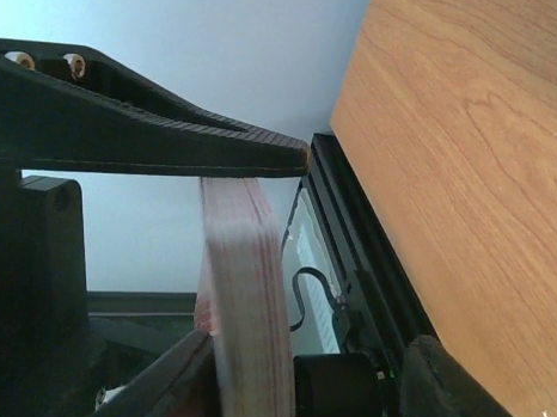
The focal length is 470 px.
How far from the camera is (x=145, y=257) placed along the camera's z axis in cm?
63.1

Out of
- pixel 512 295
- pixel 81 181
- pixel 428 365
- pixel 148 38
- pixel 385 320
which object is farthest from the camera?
pixel 81 181

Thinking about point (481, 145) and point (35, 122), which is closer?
point (35, 122)

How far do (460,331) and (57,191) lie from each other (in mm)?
215

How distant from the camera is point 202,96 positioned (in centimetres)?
50.0

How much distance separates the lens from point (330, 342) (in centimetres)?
43.5

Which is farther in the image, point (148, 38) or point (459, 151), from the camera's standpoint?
point (148, 38)

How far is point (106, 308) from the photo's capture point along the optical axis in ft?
2.11

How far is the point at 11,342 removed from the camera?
12.9 cm

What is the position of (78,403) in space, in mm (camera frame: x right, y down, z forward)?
(-54, 52, 131)

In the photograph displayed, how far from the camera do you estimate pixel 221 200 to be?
0.275ft

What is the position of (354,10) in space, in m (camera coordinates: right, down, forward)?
(0.076, -0.199, 0.459)

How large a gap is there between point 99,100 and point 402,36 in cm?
30.5

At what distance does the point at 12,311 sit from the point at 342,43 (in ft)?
1.40

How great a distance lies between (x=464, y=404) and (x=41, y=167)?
0.274ft

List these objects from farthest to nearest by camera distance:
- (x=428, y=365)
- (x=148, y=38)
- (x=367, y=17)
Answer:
(x=148, y=38)
(x=367, y=17)
(x=428, y=365)

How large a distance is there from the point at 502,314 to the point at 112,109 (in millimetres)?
208

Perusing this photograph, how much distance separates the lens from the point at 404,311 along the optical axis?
1.063 feet

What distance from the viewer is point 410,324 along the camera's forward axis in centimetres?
31.5

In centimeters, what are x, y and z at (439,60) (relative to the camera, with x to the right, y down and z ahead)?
(10.5, -9.7, 29.5)

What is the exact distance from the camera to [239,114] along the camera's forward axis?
1.702 ft

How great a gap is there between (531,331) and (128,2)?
41.9 cm
